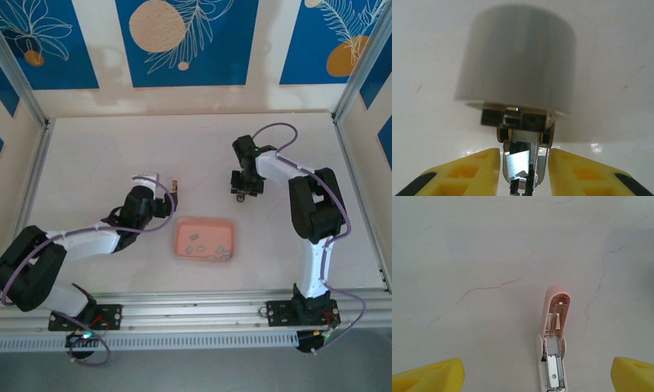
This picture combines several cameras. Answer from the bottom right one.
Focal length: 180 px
> What's the camera depth reading for the stapler at (555,363), in centimetres? No need to be exact.
about 18 centimeters
> How much do the fingers need to go left or right to get in line with the stapler at (555,363), in centimetres? No need to be exact.
2 centimeters right
